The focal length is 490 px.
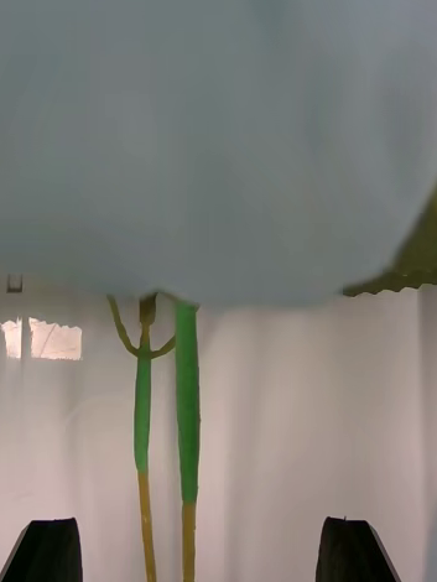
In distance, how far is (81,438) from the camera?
166mm

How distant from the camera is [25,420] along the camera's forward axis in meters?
0.165

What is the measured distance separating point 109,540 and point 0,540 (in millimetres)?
37

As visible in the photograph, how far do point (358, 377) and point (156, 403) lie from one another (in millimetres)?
73

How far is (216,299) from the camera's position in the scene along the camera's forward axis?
174 mm

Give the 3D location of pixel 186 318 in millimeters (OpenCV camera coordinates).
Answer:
(-12, 10, 173)

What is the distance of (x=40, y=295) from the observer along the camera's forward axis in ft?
0.556

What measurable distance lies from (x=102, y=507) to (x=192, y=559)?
3.6cm

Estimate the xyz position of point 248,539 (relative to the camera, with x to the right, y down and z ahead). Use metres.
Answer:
(0.010, 0.086, 0.167)

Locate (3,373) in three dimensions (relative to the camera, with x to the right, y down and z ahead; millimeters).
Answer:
(-75, 29, 165)

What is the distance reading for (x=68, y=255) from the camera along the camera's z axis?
0.169m

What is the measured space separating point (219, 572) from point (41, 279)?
11.9cm

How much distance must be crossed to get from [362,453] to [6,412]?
0.125 metres

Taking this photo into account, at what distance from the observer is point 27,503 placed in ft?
0.531

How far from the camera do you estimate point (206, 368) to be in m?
0.172

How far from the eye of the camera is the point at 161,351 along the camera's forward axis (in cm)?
17.1

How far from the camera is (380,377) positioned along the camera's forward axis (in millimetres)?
178

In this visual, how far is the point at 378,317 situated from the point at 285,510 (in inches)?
3.01
